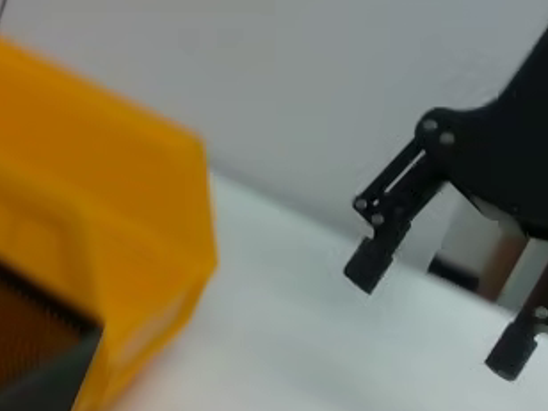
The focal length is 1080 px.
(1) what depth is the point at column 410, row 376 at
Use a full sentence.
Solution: The camera is separated from the point at column 410, row 376 by 67.6 cm.
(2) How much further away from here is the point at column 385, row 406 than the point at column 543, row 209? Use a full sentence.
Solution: Relative to the point at column 543, row 209, the point at column 385, row 406 is further back by 22.2 cm.
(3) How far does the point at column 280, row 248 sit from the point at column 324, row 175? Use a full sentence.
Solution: The direct distance between the point at column 324, row 175 and the point at column 280, row 248 works out to 12.2 cm.
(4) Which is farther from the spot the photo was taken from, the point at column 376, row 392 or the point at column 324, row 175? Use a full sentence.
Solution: Of the point at column 376, row 392 and the point at column 324, row 175, the one farther from the camera is the point at column 324, row 175.
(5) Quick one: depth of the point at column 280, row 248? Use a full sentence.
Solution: The point at column 280, row 248 is at a depth of 77.5 cm.
